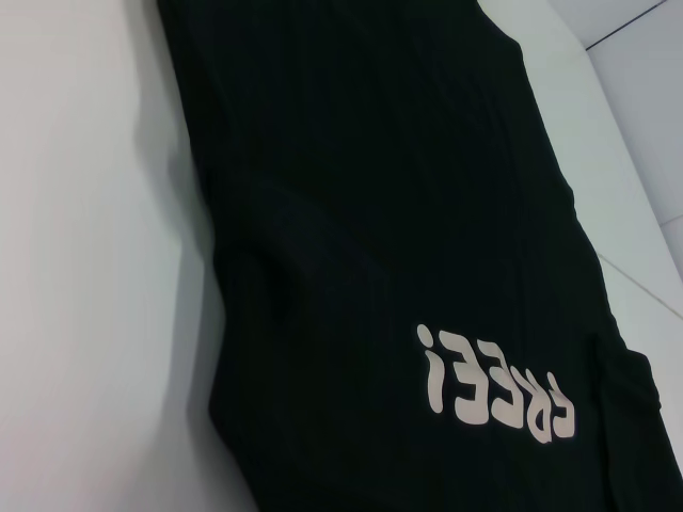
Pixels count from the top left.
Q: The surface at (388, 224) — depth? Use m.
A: 0.376m
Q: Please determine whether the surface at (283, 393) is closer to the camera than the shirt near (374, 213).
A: yes
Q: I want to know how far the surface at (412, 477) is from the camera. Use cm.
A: 29.5cm
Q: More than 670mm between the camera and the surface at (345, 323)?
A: no
